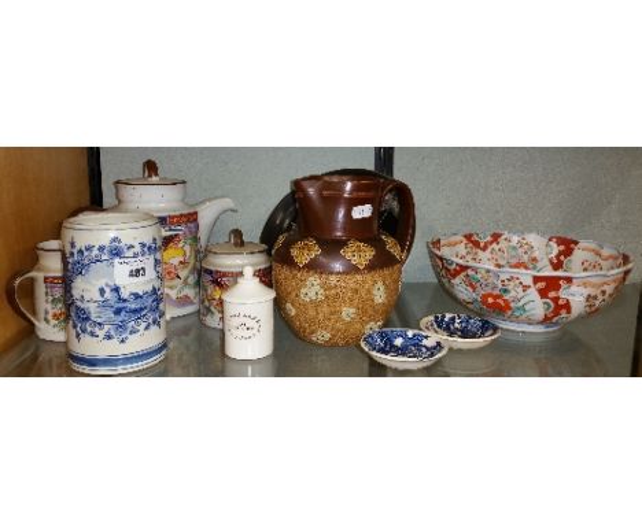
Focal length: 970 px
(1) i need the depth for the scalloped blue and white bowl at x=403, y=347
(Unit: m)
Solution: about 1.025 m
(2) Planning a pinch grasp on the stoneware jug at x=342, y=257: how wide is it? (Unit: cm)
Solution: about 13.3 cm
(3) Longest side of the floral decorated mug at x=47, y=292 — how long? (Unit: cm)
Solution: about 10.4 cm
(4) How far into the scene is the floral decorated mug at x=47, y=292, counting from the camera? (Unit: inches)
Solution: about 40.6 in
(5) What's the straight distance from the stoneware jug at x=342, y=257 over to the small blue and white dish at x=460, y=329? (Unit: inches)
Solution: about 7.3 in
